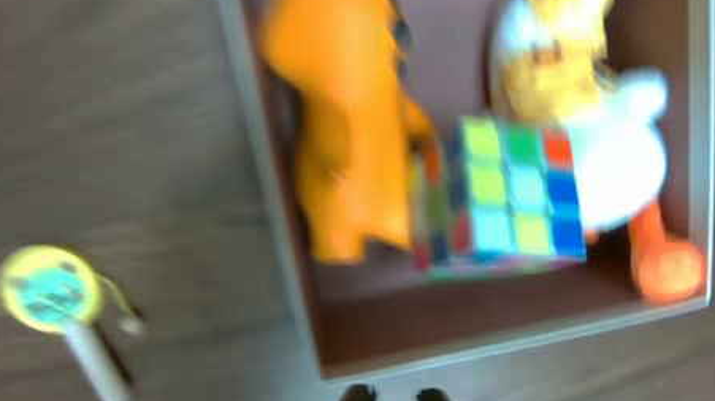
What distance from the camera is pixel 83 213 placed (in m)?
0.299

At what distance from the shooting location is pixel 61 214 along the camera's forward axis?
0.299 m

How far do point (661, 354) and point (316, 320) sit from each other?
24.8cm

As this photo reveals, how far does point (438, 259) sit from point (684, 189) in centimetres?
11.7

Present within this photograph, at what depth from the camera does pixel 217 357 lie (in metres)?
0.322

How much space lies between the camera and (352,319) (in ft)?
0.944

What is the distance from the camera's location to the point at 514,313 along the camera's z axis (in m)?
0.259

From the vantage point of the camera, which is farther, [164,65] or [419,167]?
[164,65]

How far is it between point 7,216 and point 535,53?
0.961 ft

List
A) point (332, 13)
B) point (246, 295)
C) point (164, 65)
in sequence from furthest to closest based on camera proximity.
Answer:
point (246, 295) → point (164, 65) → point (332, 13)

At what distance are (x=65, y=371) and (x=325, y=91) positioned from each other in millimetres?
239

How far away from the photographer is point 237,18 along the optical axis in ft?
0.703

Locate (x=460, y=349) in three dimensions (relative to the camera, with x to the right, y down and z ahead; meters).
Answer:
(0.048, 0.069, 0.234)

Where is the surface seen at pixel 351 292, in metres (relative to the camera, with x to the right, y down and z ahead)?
(-0.003, 0.057, 0.316)

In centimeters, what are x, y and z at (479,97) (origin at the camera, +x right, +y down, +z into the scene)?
(7.0, -5.9, 29.2)

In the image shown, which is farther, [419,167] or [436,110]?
[436,110]

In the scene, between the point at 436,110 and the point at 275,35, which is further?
the point at 436,110

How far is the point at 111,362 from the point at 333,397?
13.5 centimetres

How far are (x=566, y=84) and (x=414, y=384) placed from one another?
210 millimetres

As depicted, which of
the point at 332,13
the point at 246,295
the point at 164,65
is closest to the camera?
the point at 332,13

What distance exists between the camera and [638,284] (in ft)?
0.777

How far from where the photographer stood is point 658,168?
0.231 m

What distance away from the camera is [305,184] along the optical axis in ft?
0.816
